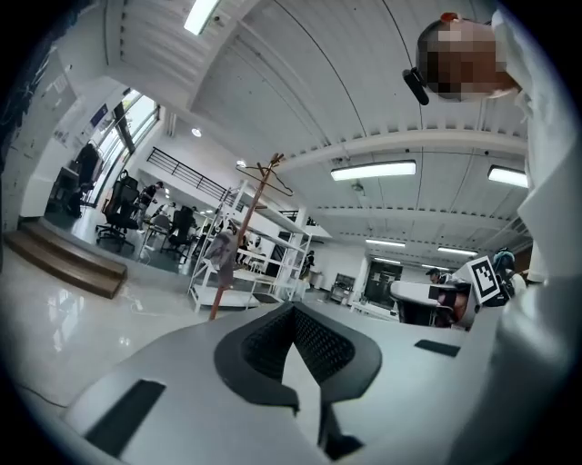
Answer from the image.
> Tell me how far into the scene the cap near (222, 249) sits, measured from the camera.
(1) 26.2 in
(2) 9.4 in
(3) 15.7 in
(1) 26.2 in
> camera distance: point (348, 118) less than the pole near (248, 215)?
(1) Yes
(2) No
(2) No
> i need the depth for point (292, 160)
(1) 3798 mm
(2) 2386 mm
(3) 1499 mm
(2) 2386 mm
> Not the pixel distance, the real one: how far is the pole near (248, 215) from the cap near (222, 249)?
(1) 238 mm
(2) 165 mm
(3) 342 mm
(1) 238 mm
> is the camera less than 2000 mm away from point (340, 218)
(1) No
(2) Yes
(1) No
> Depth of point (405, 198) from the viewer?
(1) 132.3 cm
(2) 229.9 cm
(2) 229.9 cm
